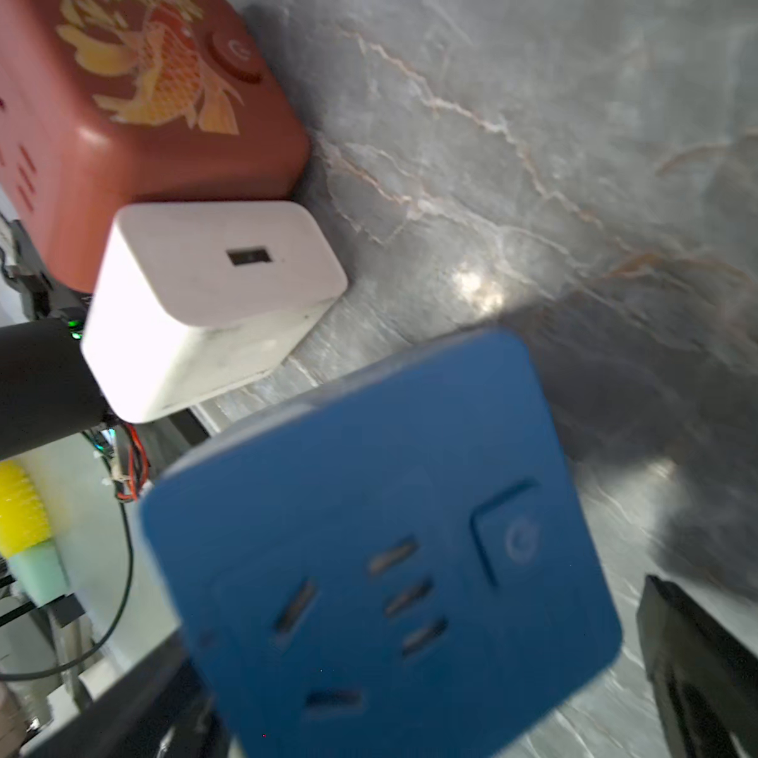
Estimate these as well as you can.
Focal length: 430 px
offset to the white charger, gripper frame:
0.055 m to the left, 0.060 m up, 0.039 m forward
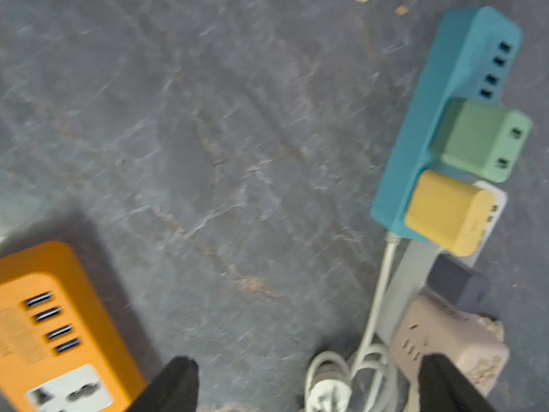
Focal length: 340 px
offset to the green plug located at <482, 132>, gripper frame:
0.111 m to the right, 0.018 m up, 0.138 m forward
